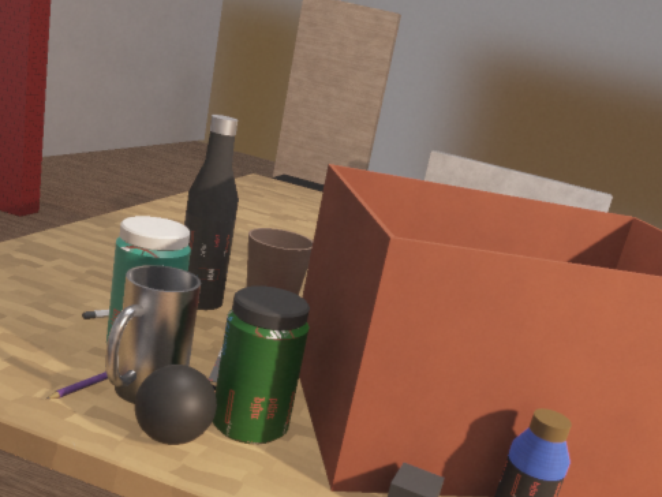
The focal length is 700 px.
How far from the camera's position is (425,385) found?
0.551 metres

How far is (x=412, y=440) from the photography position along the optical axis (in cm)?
56.5

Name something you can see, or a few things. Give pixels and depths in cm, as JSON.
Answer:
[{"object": "bottle", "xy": [213, 213], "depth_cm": 83.8}, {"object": "pen", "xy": [78, 385], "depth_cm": 63.9}, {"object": "mug", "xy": [152, 327], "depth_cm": 61.6}]

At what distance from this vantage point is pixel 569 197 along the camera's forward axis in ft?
9.029

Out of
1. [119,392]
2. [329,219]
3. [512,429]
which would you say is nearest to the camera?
[512,429]

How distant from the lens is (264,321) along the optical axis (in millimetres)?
574

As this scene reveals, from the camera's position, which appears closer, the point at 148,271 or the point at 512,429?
the point at 512,429

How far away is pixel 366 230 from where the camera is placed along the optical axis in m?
0.571

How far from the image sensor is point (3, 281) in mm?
839

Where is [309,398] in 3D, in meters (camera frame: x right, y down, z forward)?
(-0.022, 0.148, 0.690)

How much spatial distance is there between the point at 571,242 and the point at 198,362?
45.0cm

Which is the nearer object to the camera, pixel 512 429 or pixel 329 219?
pixel 512 429

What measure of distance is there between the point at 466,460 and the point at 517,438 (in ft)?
0.177

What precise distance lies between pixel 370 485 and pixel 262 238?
39.9cm

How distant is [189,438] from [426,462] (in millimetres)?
197

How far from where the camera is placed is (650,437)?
61.0 cm

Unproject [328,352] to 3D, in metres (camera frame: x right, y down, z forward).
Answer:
(-0.003, 0.096, 0.639)

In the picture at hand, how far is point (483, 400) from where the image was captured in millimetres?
565
